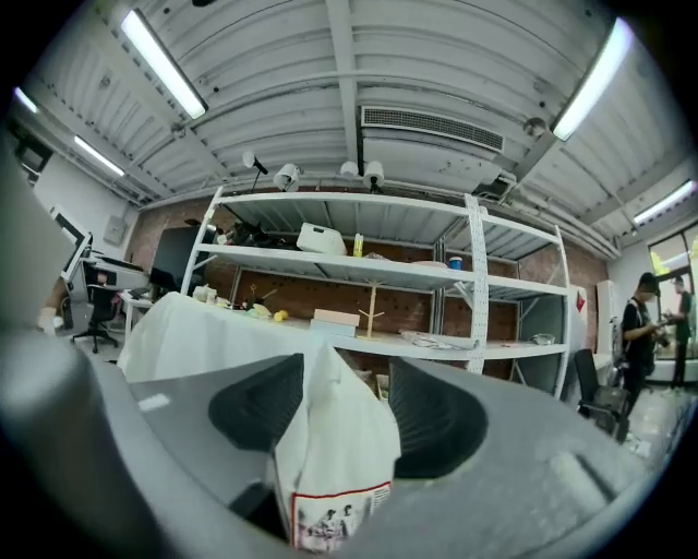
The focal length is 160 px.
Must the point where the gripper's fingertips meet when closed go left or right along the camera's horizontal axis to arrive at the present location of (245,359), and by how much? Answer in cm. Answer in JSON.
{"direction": "left", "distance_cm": 8.7}

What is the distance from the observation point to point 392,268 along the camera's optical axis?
825 mm

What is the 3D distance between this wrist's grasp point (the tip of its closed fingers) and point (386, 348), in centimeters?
72.4

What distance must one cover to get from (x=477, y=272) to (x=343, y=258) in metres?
0.75

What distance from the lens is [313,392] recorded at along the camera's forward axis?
0.451 ft

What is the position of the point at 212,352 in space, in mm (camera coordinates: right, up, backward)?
(-133, -76, -130)

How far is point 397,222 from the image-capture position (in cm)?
115.7

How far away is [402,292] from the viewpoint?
1.41 m

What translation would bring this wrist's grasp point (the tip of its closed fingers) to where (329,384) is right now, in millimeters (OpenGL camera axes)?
(-8, -55, -40)

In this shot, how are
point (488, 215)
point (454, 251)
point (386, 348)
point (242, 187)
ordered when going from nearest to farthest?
point (386, 348) < point (488, 215) < point (454, 251) < point (242, 187)

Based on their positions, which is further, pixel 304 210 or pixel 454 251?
pixel 454 251

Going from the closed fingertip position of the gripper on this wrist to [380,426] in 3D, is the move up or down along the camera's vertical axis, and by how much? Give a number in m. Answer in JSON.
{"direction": "down", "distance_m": 0.115}

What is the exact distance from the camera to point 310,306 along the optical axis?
1463 millimetres

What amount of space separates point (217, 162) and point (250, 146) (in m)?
0.67

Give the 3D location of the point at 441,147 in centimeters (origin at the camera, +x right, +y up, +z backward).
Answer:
(82.2, 109.4, -107.6)

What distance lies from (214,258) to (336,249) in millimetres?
1104

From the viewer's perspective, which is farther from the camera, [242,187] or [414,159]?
[242,187]

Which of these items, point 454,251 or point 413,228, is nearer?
point 413,228

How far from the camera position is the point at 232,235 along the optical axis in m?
1.08

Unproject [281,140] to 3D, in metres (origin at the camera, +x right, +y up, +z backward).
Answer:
(-0.713, 1.539, -1.486)

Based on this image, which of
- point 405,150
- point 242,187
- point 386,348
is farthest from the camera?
point 242,187

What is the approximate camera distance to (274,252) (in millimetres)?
909

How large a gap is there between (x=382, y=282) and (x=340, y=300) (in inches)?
16.39

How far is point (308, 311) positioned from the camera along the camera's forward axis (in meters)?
1.45

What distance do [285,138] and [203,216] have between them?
5.286 feet

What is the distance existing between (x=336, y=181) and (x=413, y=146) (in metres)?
0.88

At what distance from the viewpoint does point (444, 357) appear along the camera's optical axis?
2.200 feet
